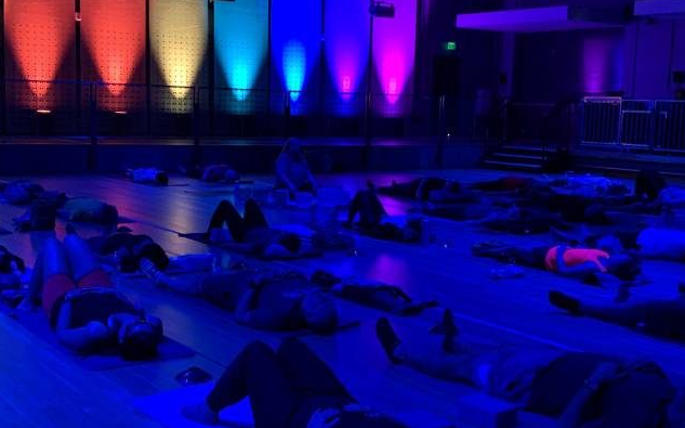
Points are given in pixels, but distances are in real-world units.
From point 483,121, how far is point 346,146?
4.49 m

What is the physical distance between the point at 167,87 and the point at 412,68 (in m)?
6.94

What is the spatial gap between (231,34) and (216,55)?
23.4 inches

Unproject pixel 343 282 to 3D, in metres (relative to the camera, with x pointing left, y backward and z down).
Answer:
(-0.01, -5.94, 0.48)

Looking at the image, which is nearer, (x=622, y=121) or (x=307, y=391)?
(x=307, y=391)

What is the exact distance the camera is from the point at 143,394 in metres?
3.85

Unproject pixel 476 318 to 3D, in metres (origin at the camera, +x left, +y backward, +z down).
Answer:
(-0.87, -5.43, 0.67)

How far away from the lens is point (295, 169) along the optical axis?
1087 cm

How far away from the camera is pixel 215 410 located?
335 cm

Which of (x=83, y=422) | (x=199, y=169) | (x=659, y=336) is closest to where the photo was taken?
(x=83, y=422)

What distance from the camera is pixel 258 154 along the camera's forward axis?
15397mm

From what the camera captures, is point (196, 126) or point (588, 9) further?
point (588, 9)

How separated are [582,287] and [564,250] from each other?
1.79 ft

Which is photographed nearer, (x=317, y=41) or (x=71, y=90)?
(x=71, y=90)

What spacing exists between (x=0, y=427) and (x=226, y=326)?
178cm

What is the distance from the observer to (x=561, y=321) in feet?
17.7

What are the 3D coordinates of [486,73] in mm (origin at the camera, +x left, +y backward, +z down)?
(-3682, -21391, -3599)

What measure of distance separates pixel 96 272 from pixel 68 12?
12.5m

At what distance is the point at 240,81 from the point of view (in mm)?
17965

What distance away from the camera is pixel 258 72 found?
59.6 feet

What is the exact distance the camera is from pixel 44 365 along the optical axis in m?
4.19

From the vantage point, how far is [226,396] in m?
3.22

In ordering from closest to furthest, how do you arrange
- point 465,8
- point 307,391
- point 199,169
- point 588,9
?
point 307,391, point 199,169, point 588,9, point 465,8
